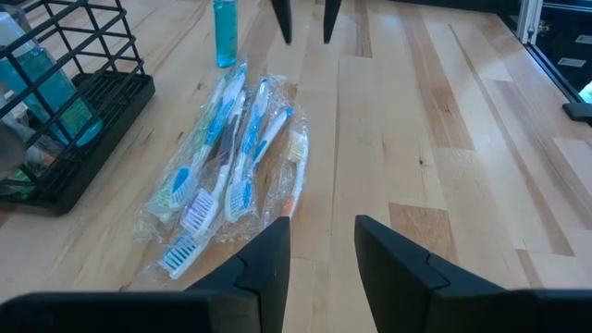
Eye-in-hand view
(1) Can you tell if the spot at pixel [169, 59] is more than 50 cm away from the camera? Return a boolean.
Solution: false
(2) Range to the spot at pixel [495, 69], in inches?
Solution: 15.2 in
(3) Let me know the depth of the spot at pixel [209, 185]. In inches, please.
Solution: 8.2 in
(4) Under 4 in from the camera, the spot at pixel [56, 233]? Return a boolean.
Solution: false
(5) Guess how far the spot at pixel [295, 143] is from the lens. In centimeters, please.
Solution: 25.1 cm
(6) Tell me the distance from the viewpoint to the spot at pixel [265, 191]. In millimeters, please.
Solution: 229 mm
